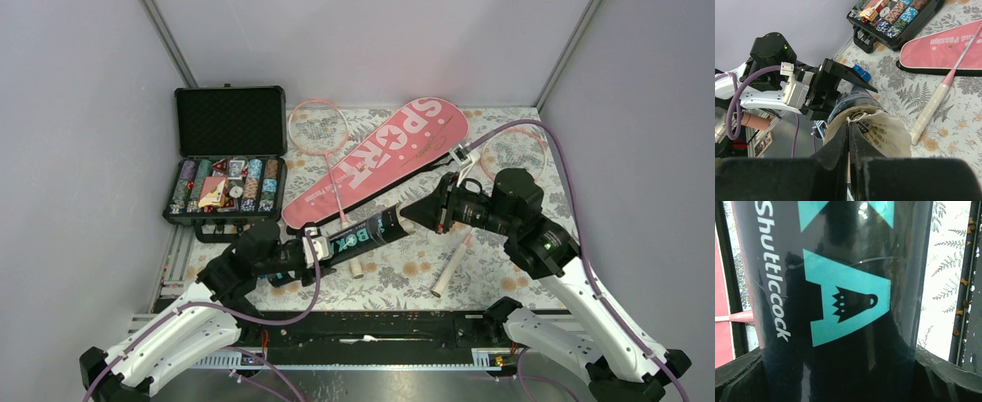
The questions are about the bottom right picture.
Query: how far the glossy black tube at (844, 358) from gripper fingers
Measure in m.
Result: 0.078 metres
